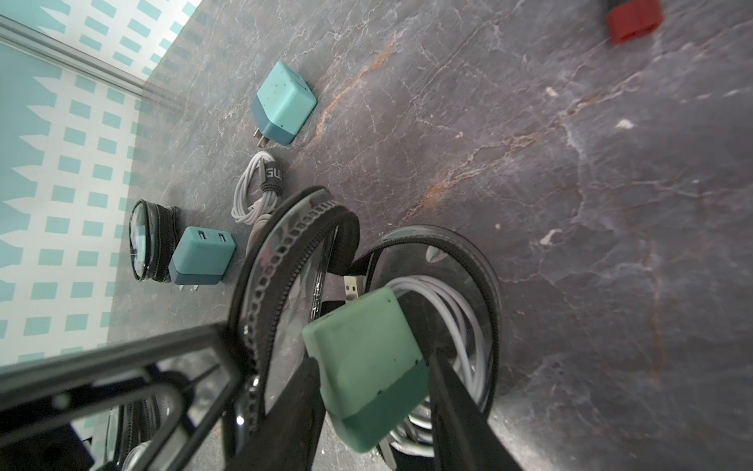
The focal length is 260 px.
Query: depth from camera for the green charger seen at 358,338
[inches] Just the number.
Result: 4.1
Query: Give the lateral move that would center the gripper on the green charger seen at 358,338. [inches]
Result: left by 0.2
